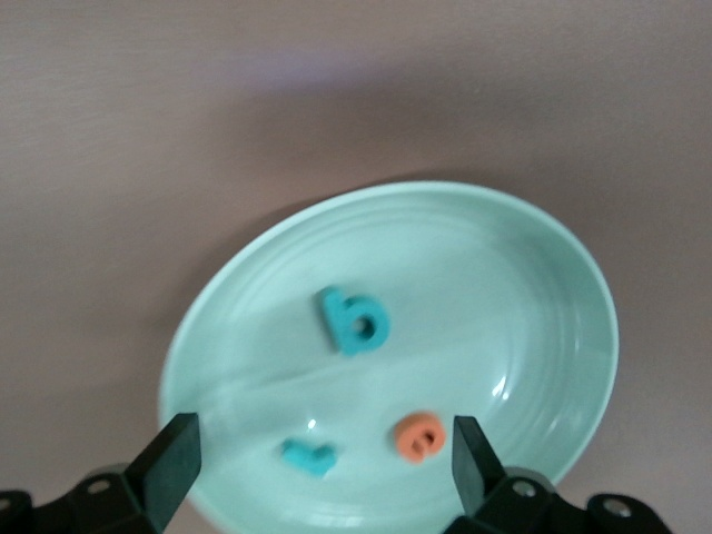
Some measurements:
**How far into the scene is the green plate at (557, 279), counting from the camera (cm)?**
I'd say 18.4 cm.

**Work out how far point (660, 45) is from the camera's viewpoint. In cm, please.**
I'd say 17.3 cm.

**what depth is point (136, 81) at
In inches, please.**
The camera is 5.9 in from point (136, 81).

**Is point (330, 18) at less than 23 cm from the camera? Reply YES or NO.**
YES.

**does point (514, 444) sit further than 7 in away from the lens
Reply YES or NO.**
YES.

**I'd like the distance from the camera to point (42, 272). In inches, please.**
The camera is 6.7 in from point (42, 272).

